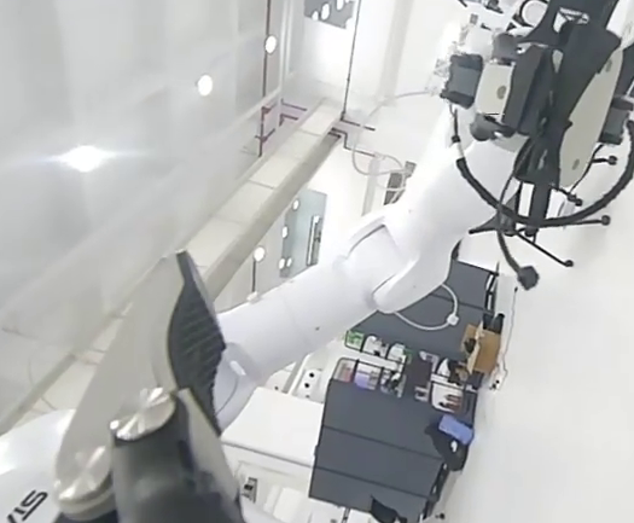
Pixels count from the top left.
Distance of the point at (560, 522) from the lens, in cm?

242.5 cm

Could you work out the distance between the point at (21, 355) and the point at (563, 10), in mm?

7103 mm

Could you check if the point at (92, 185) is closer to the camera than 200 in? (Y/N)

N

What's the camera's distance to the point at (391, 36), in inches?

310.9 in

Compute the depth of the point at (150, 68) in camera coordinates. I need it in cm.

676.6 cm

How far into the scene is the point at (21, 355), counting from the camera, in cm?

662.6 cm

